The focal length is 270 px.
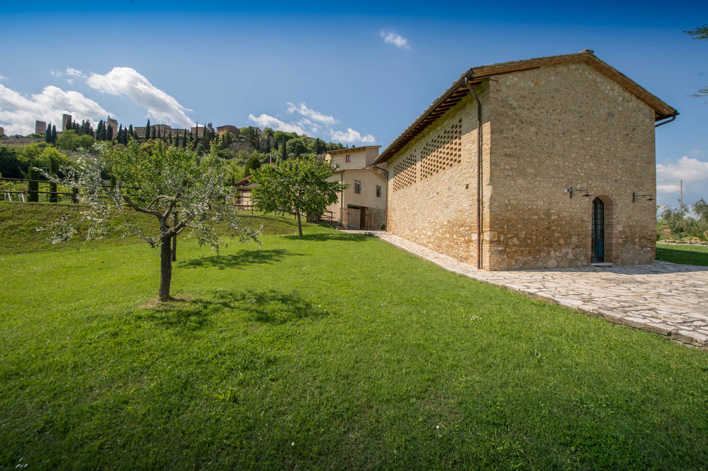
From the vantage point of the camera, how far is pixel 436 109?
11.4 metres

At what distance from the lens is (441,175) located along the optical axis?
39.7 ft

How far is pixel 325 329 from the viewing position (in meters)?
4.05

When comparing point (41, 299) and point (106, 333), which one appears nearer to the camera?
point (106, 333)

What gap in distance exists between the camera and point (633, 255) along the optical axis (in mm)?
11477

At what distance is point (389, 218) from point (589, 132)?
38.9ft

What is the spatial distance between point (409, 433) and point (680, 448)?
2.10 meters

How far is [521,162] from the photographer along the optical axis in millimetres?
9234

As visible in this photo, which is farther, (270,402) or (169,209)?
(169,209)

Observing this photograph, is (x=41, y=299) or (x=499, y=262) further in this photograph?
(x=499, y=262)

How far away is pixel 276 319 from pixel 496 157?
8492 mm

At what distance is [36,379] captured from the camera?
2.75 meters

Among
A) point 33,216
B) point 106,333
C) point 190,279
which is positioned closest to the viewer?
point 106,333

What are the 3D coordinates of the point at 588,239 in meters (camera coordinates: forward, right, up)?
(10.29, 8.99, -0.15)

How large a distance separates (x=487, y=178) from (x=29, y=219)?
822 inches

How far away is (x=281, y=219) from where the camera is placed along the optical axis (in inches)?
875

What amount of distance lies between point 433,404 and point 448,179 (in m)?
10.2

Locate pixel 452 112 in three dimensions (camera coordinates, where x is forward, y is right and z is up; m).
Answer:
(11.17, 4.10, 5.12)

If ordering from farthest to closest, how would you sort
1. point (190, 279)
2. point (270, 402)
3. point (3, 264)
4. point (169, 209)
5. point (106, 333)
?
point (3, 264) → point (190, 279) → point (169, 209) → point (106, 333) → point (270, 402)

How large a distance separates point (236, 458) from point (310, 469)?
1.89 feet

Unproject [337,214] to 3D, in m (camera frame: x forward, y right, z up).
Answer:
(26.75, -1.60, 2.11)

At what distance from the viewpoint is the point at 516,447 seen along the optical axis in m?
2.14

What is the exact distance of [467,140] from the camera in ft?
33.1
